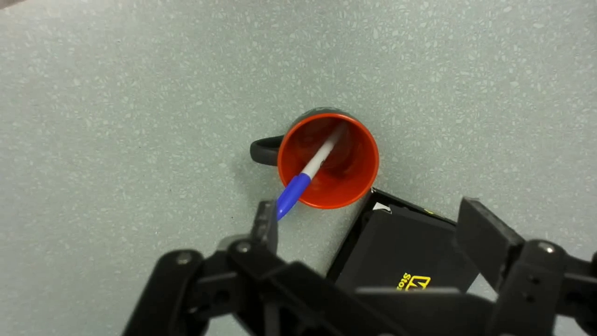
In the real scene, the surface at (196,309) and the surface at (159,35) are separated by 32.5 cm, point to point.
The camera is separated from the surface at (227,147) by 39.0 cm.
Of the surface at (196,309) and the surface at (159,35), the one sitting further away is the surface at (159,35).
The estimated depth of the surface at (252,252) from the camera is 11.3 cm.
